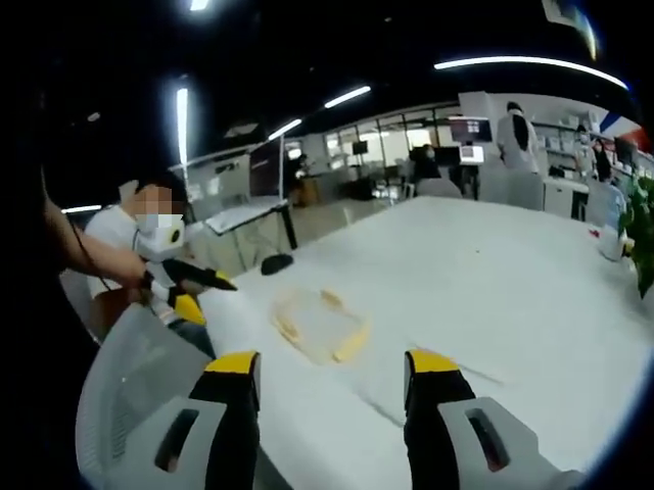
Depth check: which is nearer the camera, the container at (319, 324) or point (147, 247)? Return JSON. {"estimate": "point (147, 247)"}
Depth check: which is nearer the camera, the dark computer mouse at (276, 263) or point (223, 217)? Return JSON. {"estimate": "dark computer mouse at (276, 263)"}
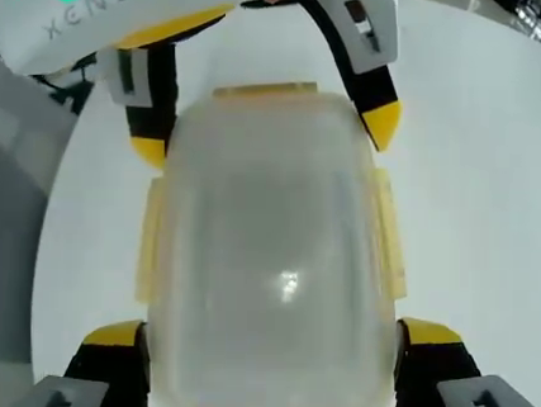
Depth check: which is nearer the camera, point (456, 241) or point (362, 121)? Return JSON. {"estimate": "point (362, 121)"}
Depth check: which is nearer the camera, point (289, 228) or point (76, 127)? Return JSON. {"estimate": "point (289, 228)"}
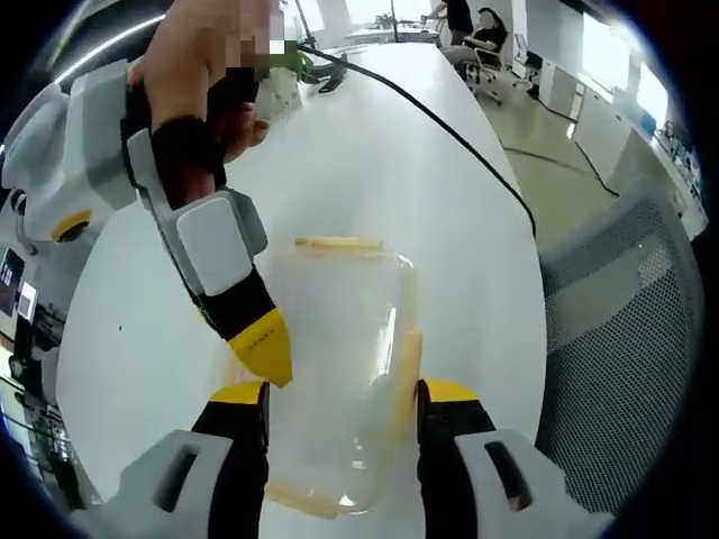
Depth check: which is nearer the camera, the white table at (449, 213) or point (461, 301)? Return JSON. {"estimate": "point (461, 301)"}
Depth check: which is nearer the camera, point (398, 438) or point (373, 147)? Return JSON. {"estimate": "point (398, 438)"}
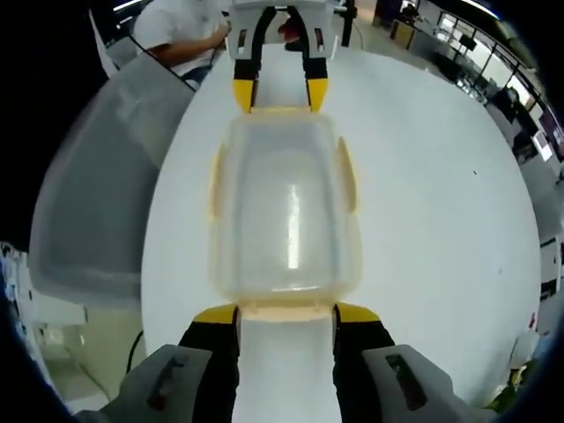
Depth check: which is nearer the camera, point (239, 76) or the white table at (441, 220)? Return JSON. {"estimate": "point (239, 76)"}
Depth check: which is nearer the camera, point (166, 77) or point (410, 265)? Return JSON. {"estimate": "point (410, 265)"}
